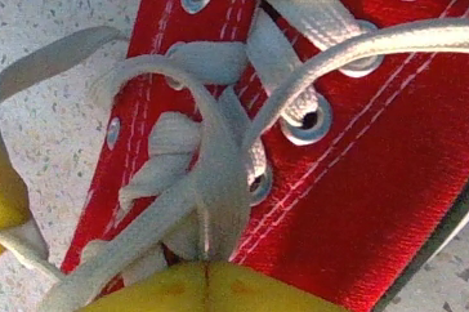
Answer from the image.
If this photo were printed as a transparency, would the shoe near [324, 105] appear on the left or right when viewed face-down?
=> Left.
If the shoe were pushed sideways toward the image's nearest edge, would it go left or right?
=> Right.
